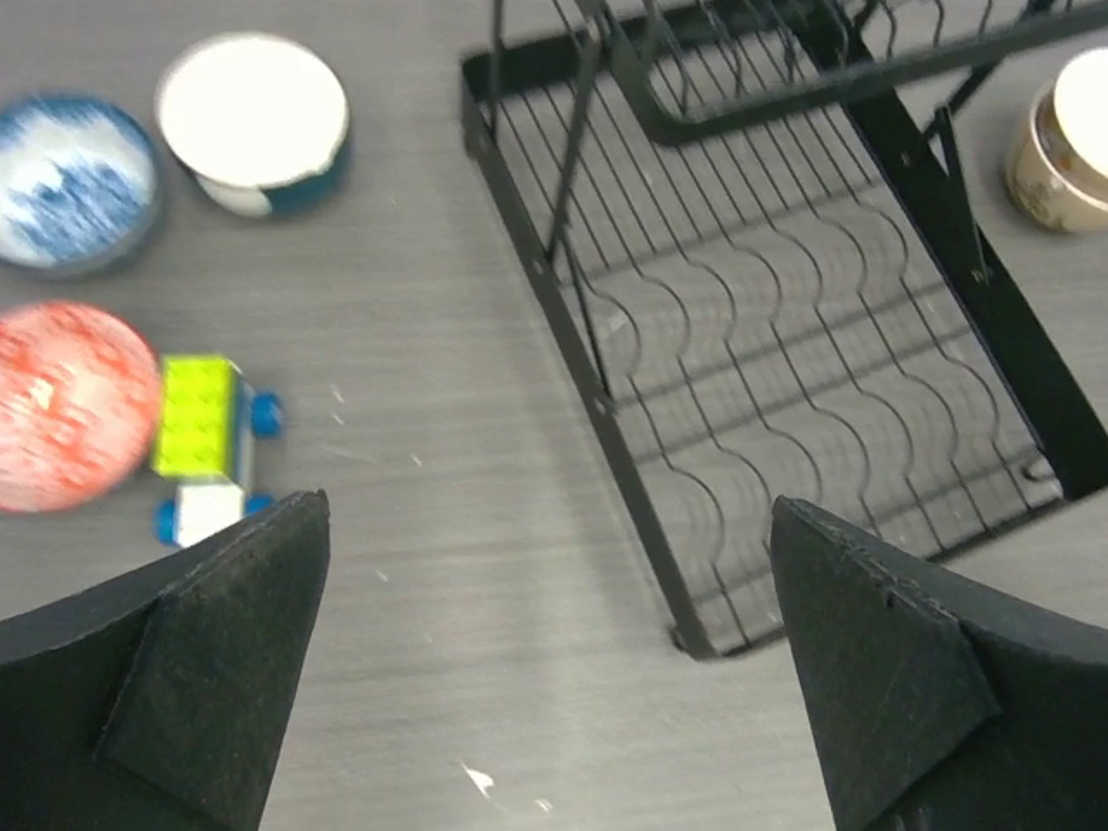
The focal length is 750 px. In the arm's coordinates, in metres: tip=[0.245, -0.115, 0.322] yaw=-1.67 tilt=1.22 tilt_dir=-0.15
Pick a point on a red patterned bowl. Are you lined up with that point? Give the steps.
Red patterned bowl: at (49, 388)
Spot straight below the gripper: (493, 629)
Error right in the picture ≈ -0.267 m
Error up in the picture ≈ 0.133 m
Picture right, in the arm's axes = (cos(yaw), sin(yaw)) = (cos(-1.67), sin(-1.67)) = (-0.099, -0.995)
Picture up, in the arm's axes = (-sin(yaw), cos(yaw)) = (0.995, -0.099)
Move = error right · picture right + error up · picture up = -0.267 · (-0.099, -0.995) + 0.133 · (0.995, -0.099) = (0.159, 0.252) m
New position = tip + move = (0.245, -0.115) + (0.159, 0.252) = (0.404, 0.137) m
Length of the move = √(0.159² + 0.252²) = 0.298 m
Lined up (within 0.02 m)? 0.298 ≥ 0.02, so no
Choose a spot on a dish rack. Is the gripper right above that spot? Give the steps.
Dish rack: at (812, 359)
Spot straight below the gripper: (493, 629)
Error right in the picture ≈ 0.209 m
Error up in the picture ≈ 0.175 m
Picture right, in the arm's axes = (cos(yaw), sin(yaw)) = (cos(-1.67), sin(-1.67)) = (-0.099, -0.995)
Picture up, in the arm's axes = (-sin(yaw), cos(yaw)) = (0.995, -0.099)
Move = error right · picture right + error up · picture up = 0.209 · (-0.099, -0.995) + 0.175 · (0.995, -0.099) = (0.153, -0.225) m
New position = tip + move = (0.245, -0.115) + (0.153, -0.225) = (0.398, -0.340) m
Length of the move = √(0.153² + (-0.225)²) = 0.272 m
Lined up (within 0.02 m)? 0.272 ≥ 0.02, so no
